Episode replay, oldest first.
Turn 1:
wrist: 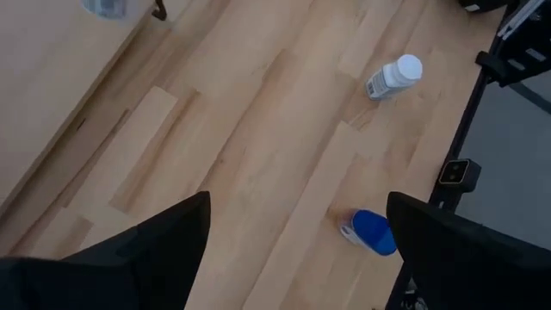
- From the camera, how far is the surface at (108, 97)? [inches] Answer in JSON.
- {"estimate_in": 16}
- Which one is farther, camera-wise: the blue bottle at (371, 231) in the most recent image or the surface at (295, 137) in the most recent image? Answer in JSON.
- {"estimate": "surface at (295, 137) in the most recent image"}
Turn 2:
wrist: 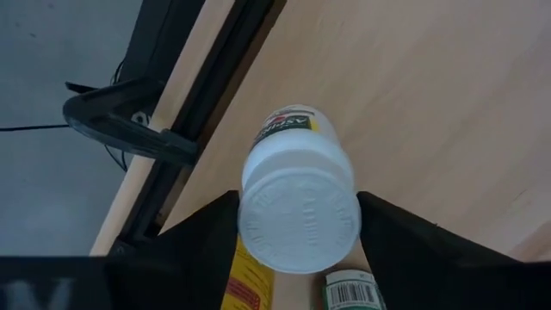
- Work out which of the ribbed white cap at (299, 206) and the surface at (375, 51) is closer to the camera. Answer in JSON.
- {"estimate": "ribbed white cap at (299, 206)"}
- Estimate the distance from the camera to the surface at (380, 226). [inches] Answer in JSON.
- {"estimate_in": 3}
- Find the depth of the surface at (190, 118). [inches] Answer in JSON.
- {"estimate_in": 8}
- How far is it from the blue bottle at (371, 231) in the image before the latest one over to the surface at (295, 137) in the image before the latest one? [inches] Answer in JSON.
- {"estimate_in": 7}
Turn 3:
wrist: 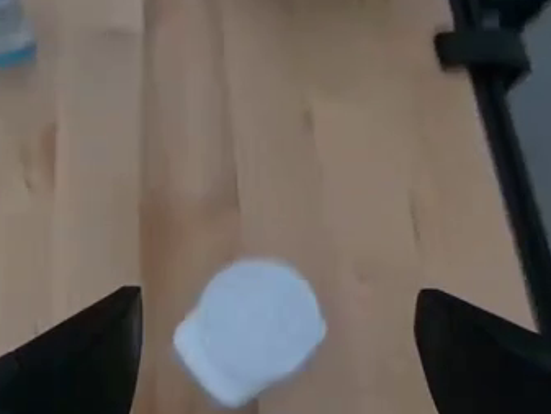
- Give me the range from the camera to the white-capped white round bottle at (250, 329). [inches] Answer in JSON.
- {"estimate_in": 6}
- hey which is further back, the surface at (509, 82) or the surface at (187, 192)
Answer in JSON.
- {"estimate": "surface at (509, 82)"}
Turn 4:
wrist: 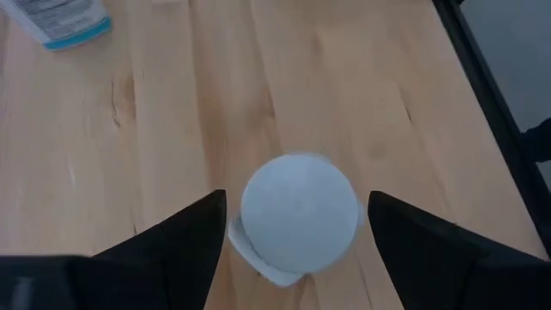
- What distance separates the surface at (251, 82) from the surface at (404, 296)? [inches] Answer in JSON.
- {"estimate_in": 6}
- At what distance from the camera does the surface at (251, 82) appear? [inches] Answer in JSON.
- {"estimate_in": 8}
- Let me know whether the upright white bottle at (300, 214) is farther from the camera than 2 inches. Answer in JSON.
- {"estimate": true}
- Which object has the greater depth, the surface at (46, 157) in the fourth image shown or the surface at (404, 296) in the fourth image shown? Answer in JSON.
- {"estimate": "surface at (46, 157) in the fourth image shown"}
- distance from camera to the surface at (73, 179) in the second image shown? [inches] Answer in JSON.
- {"estimate_in": 51}
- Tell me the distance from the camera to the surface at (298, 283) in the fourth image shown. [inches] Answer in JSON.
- {"estimate_in": 6}
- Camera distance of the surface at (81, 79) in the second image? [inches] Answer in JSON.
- {"estimate_in": 44}
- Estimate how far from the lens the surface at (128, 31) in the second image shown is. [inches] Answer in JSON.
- {"estimate_in": 41}
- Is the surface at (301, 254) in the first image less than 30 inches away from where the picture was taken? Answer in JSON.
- {"estimate": true}
